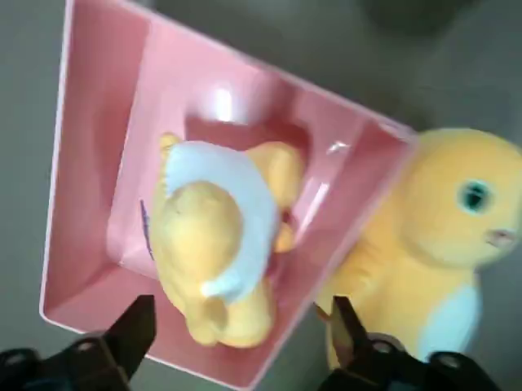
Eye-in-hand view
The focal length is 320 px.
Operator: Is the doll at x=216, y=260 further left than the gripper is? Return JSON.
Robot: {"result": true}
Operator: how much further does the gripper need to advance to be level with the doll at x=216, y=260
Use meters. Return JSON.
Robot: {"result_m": 0.075}
